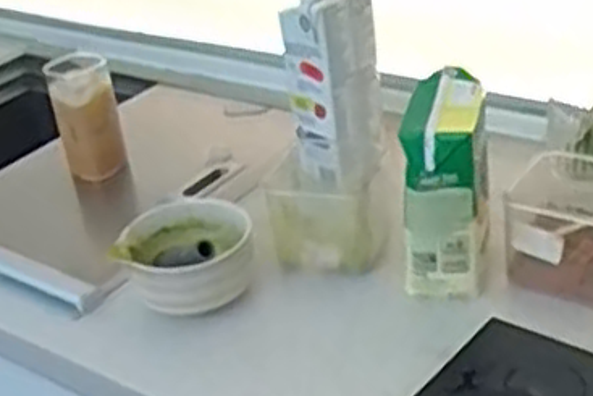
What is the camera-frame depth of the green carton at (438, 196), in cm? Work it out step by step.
Edges: (442, 68), (451, 298)
Real span parallel to the image plane ~ 20.7 cm
Span in the image = sqrt((451 - 442)**2 + (298 - 68)**2) = 230 px
Focal length ~ 990 px
Distance = focal length * real span / span in the image = 990 * 20.7 / 230 = 89.1 cm
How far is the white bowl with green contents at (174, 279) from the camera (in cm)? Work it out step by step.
Edges: (112, 256), (253, 256)
Real span parallel to the image plane ~ 13.6 cm
Span in the image = 253 - 112 = 141 px
Distance = focal length * real span / span in the image = 990 * 13.6 / 141 = 95.5 cm
